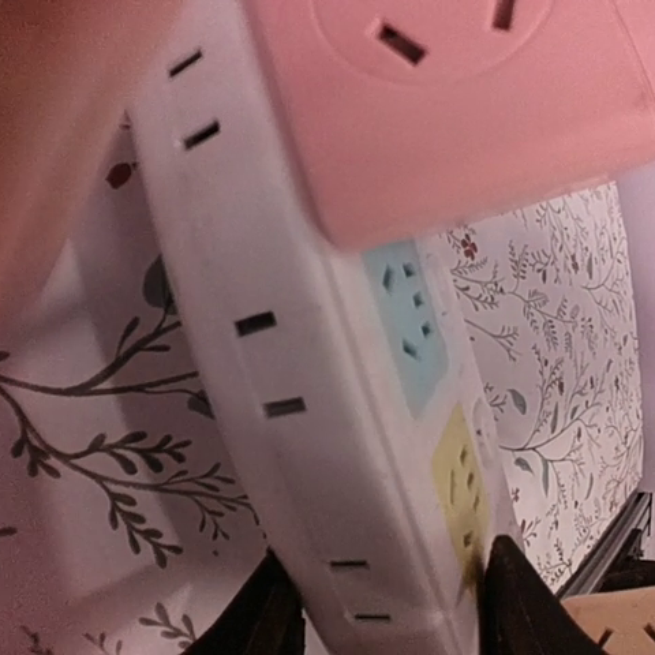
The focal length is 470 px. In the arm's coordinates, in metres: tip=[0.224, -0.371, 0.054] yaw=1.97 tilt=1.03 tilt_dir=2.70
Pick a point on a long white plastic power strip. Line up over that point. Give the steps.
Long white plastic power strip: at (335, 355)
Going straight down, the gripper lands at: (394, 562)
Offset right in the picture ≈ -0.032 m
Offset up in the picture ≈ 0.042 m
Picture right, in the arm's axes = (cos(yaw), sin(yaw)) = (cos(1.97), sin(1.97)) = (-0.389, 0.921)
Picture up, in the arm's axes = (-sin(yaw), cos(yaw)) = (-0.921, -0.389)
Move = offset right × picture right + offset up × picture up = -0.032 × (-0.389, 0.921) + 0.042 × (-0.921, -0.389) = (-0.026, -0.046) m
New position = tip + move = (0.224, -0.371) + (-0.026, -0.046) = (0.198, -0.417) m
Distance to move = √((-0.026)² + (-0.046)²) = 0.053 m
Lined up to begin with (within 0.02 m)? 0.053 ≥ 0.02, so no
